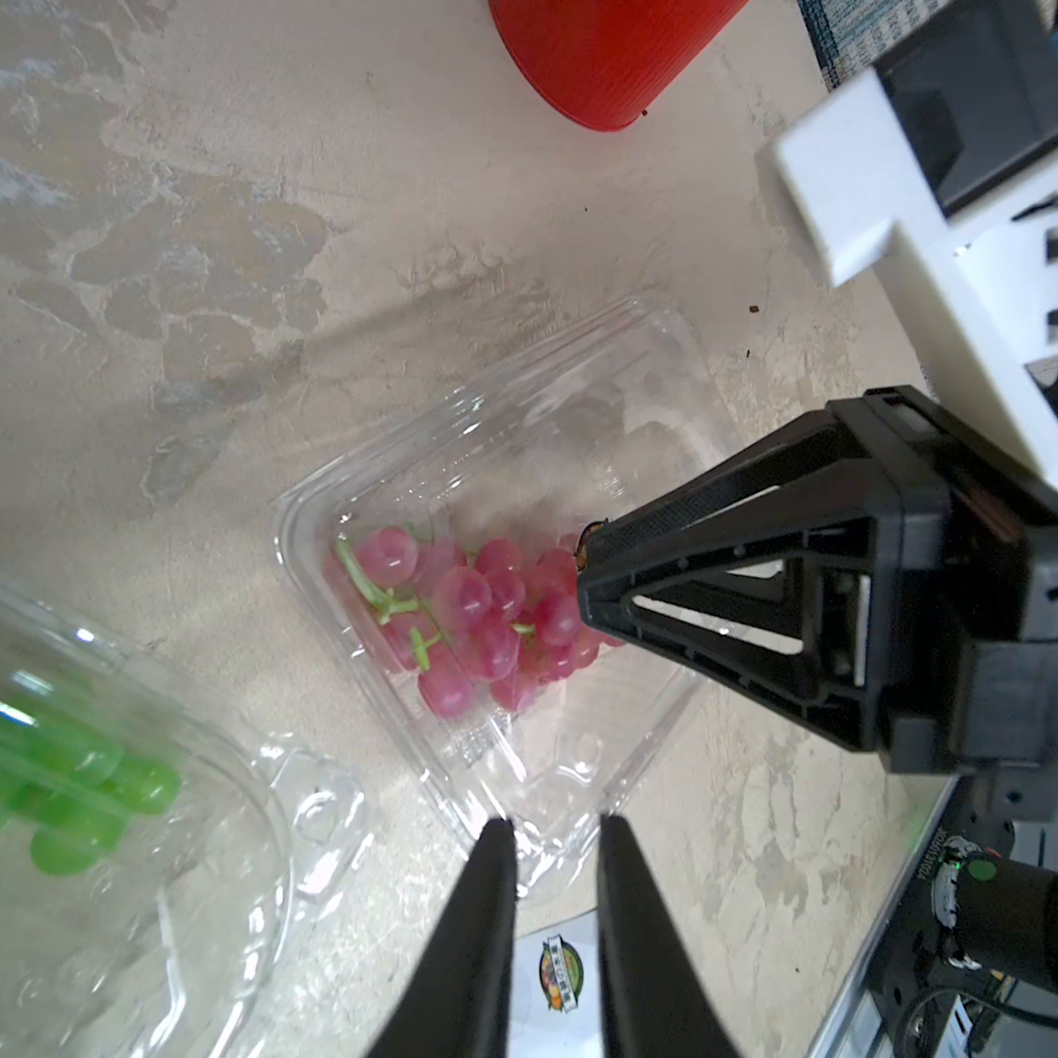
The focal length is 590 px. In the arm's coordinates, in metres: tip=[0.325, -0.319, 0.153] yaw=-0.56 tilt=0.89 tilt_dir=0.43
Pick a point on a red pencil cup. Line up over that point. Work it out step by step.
Red pencil cup: pixel (599, 53)
Spot straight below the gripper: (344, 750)
Offset right in the image ≈ 0.082 m
Offset up in the image ≈ 0.290 m
Image right, in the arm's axes = (cos(yaw), sin(yaw)) = (cos(-0.56), sin(-0.56)) = (0.847, -0.531)
Image up, in the arm's axes = (-sin(yaw), cos(yaw)) = (0.531, 0.847)
Move = offset right × image right + offset up × image up = 0.082 × (0.847, -0.531) + 0.290 × (0.531, 0.847) = (0.223, 0.202) m
Goal = tip + move = (0.325, -0.319) + (0.223, 0.202) = (0.548, -0.117) m
Distance to move = √(0.223² + 0.202²) = 0.301 m
Lined up already (within 0.02 m)? 0.301 ≥ 0.02, so no
